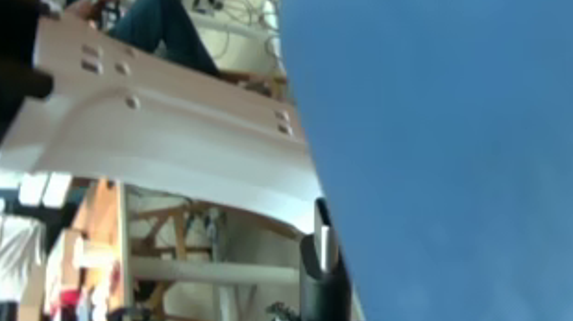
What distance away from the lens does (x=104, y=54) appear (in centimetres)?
28.8

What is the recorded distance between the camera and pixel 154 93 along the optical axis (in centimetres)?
29.1

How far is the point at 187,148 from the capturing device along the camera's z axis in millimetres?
305

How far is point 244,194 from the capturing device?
33.8 cm

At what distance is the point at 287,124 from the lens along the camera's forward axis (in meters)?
0.336

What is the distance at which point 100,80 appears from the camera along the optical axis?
0.276m

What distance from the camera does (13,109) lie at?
0.253m

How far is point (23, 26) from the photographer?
272 mm

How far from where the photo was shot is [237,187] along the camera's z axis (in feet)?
1.087
